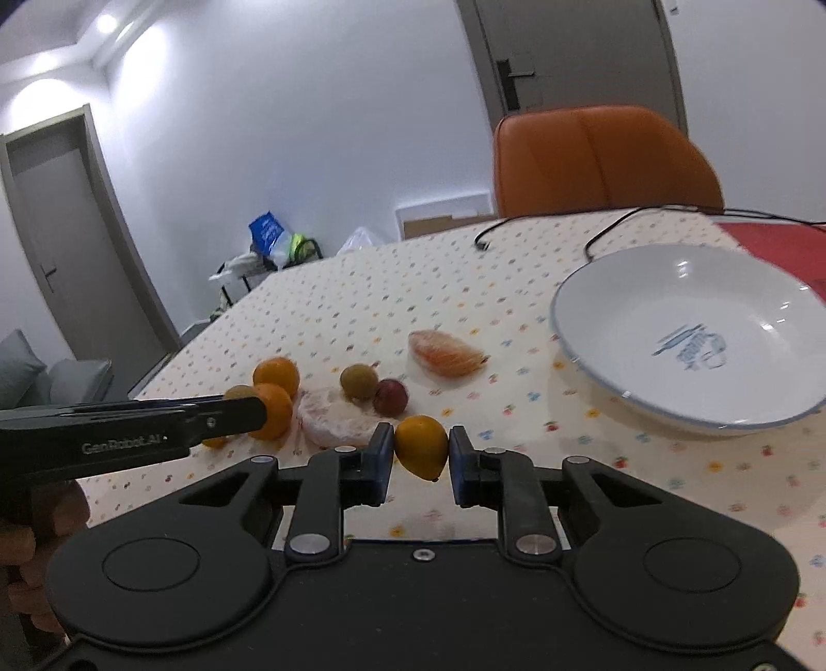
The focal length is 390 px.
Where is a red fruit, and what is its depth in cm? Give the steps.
Location: (391, 397)
Edge pixels: (375, 393), (407, 403)
Span in the image = √((407 - 375)² + (403 - 393)²) = 34 px
Real span ≈ 2.0 cm
Depth = focal length · real span / span in the image = 390 · 2.0 / 34 = 22.9 cm
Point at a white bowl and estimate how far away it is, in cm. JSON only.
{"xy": [710, 338], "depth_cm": 20.6}
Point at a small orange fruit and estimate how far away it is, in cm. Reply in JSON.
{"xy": [279, 371], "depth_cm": 27.2}
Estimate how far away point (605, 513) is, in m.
0.062
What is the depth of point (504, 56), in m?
1.208
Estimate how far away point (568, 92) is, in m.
1.233
